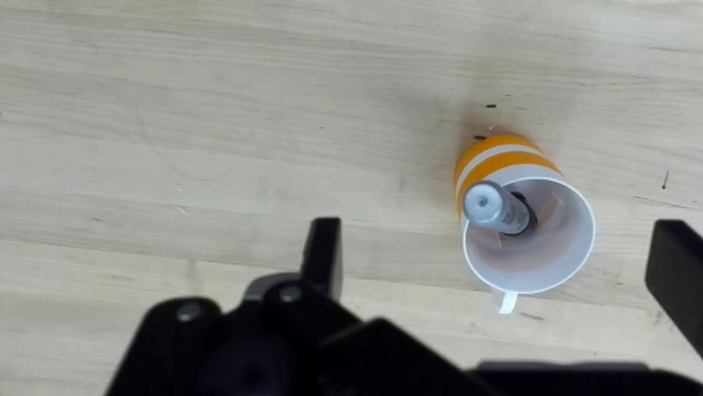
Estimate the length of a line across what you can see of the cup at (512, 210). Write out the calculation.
Real size ~ 10.3 cm
Opposite edges: (469, 146), (561, 283)
Size in pixels = sqrt((561 - 469)**2 + (283 - 146)**2) = 165 px
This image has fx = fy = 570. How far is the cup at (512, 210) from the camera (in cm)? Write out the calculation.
Depth = focal length * real size / size in pixels = 570 * 10.3 / 165 = 35.6 cm
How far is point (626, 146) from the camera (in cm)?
38.0
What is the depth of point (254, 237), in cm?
40.3
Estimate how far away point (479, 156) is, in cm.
35.1
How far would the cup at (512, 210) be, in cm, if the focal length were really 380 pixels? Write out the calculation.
Depth = focal length * real size / size in pixels = 380 * 10.3 / 165 = 23.7 cm
